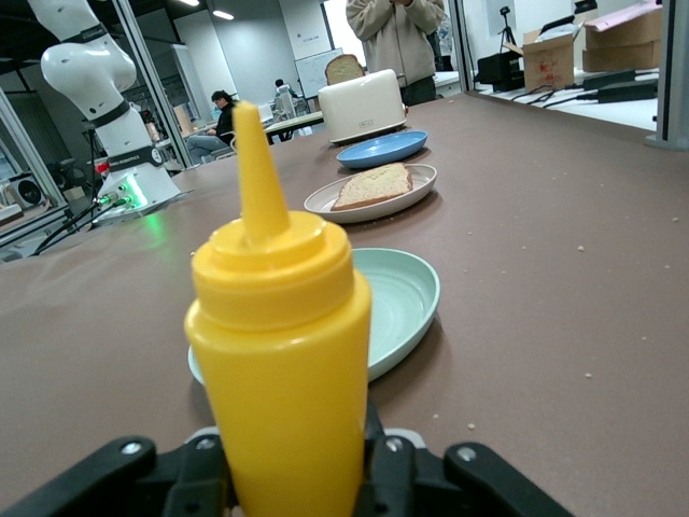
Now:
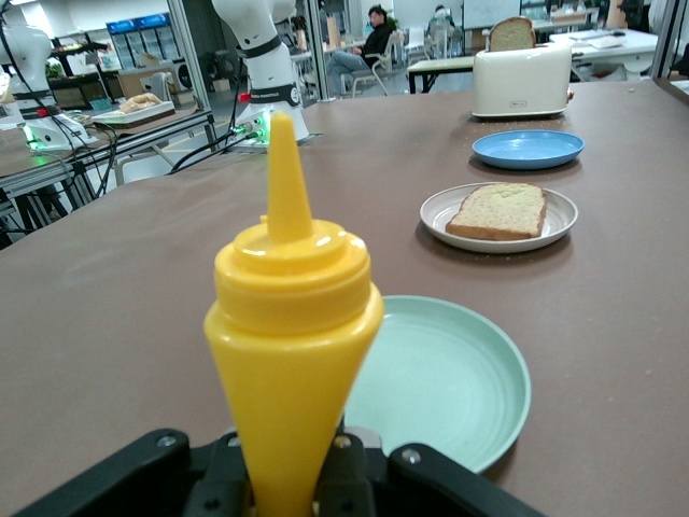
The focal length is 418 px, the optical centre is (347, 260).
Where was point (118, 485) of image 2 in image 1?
on the gripper
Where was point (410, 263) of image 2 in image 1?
hidden
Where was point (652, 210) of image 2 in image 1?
[492, 160]
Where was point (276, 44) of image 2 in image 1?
[125, 109]
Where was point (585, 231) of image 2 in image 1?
[446, 184]
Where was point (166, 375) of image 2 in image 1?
[70, 407]
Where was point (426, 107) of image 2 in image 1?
[288, 149]
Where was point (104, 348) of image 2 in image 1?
out of view
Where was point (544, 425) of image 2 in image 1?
[459, 306]
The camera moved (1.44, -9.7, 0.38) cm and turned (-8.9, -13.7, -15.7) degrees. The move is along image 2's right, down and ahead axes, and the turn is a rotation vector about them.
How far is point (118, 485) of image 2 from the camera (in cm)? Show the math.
In image 1: it moves with the camera, so can't triangulate
Depth by eye ~ 9.5 cm
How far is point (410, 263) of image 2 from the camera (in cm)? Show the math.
In image 1: hidden, so can't triangulate
Depth by eye ~ 50.9 cm
